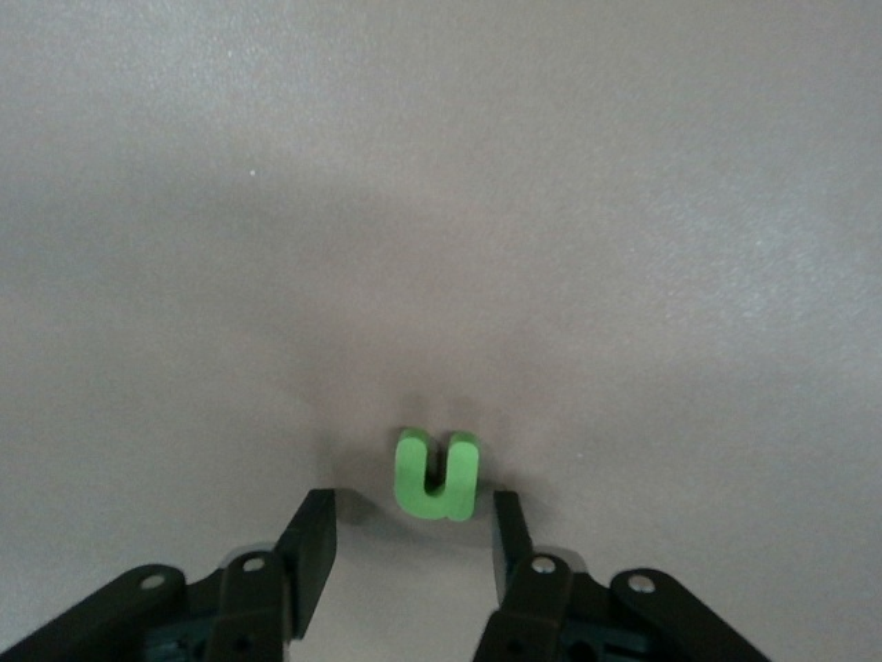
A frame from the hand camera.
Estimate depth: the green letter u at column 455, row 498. Approx. 145 millimetres
